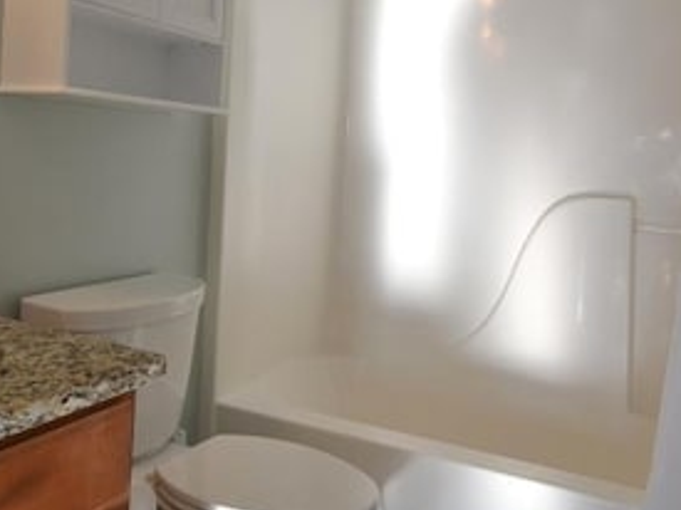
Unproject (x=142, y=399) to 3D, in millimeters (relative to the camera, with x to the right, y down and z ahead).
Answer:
(-432, 304, 1495)

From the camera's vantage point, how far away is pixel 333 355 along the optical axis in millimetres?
2569

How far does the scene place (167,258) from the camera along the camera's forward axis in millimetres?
1816

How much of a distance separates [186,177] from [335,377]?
0.99 m

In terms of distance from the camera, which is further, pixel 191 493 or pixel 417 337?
pixel 417 337

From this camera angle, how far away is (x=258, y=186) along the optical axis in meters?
2.10

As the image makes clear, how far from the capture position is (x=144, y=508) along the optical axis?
1314mm

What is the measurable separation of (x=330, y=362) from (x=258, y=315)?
41cm

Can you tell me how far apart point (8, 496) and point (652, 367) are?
1.93m

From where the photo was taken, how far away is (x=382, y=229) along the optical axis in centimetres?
253

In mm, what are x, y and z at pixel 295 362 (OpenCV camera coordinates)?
(-154, 359, 2372)

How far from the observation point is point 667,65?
2017mm

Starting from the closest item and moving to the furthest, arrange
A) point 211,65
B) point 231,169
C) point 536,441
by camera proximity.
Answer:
point 211,65
point 231,169
point 536,441

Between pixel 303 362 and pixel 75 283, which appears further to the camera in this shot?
pixel 303 362

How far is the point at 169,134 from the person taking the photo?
1748mm

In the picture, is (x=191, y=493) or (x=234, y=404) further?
(x=234, y=404)

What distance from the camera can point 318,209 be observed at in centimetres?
245

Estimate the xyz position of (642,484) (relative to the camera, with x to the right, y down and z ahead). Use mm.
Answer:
(916, 675, 2083)

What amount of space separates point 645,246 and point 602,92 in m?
0.52

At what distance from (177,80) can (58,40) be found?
492mm

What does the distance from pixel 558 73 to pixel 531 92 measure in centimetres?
11

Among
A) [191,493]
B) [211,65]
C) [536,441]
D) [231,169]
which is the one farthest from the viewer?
[536,441]

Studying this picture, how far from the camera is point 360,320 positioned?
2.59m
